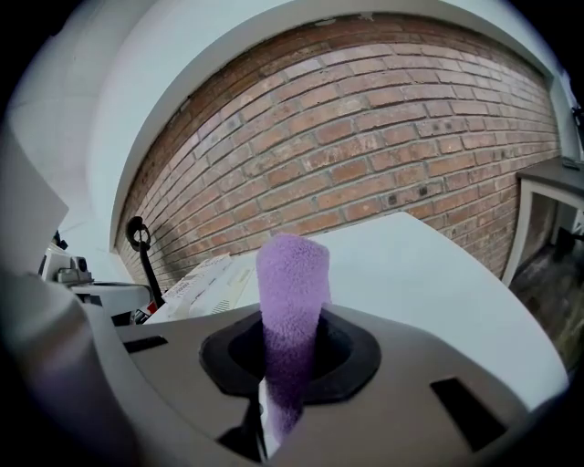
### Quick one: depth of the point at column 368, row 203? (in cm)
I'd estimate 38 cm.

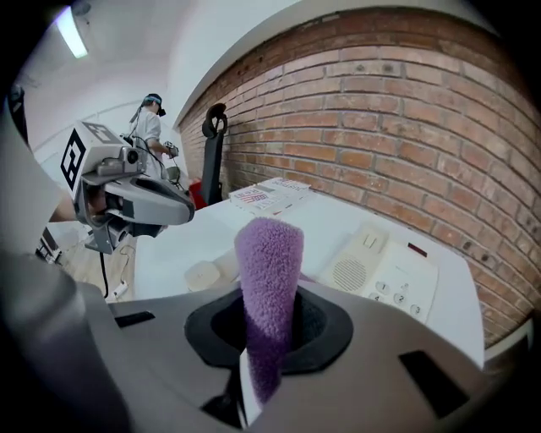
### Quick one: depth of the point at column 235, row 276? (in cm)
I'd estimate 18 cm.

